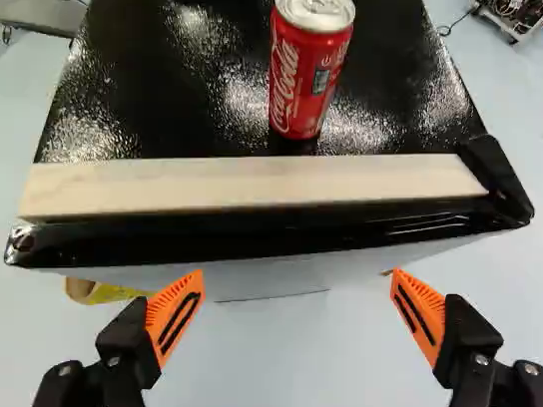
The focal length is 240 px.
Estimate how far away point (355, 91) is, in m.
0.28
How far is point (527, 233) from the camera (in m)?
1.25
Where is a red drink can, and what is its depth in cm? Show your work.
Pixel: (310, 69)
Endpoints: (269, 55), (341, 65)
Apparent size = √((341 − 269)² + (65 − 55)²) = 73 px
Physical size ≈ 5.5 cm
Distance from the camera = focal length × physical size ÷ apparent size = 240 × 5.5 ÷ 73 = 18.1 cm
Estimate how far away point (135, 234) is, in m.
0.20
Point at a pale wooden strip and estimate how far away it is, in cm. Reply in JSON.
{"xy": [257, 186], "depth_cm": 22.0}
